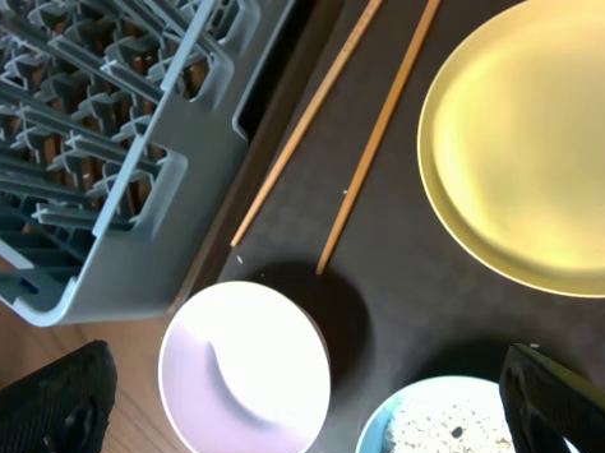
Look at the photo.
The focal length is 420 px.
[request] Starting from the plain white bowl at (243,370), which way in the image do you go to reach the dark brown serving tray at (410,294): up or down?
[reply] Up.
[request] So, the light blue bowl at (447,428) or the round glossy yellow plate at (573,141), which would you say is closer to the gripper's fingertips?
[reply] The light blue bowl.
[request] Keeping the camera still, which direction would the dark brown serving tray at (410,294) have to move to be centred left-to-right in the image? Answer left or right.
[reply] Left.
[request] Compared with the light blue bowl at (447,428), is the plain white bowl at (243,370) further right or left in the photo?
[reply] Left.
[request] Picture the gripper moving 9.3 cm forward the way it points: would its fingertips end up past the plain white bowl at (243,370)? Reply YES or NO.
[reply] NO.
